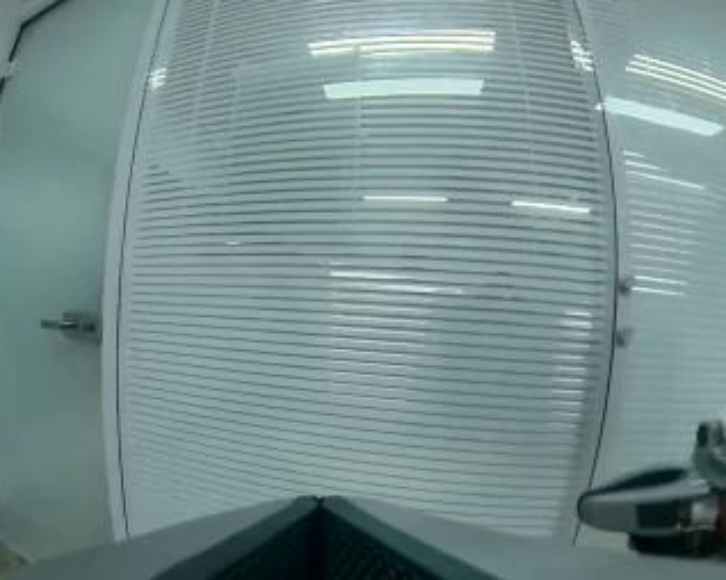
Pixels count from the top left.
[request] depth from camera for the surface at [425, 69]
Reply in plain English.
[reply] I'd say 69.5 cm.
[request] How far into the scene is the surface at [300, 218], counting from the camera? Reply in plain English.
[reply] 69.3 cm.
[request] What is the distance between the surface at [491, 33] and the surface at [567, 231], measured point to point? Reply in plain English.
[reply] Estimated: 47.5 cm.
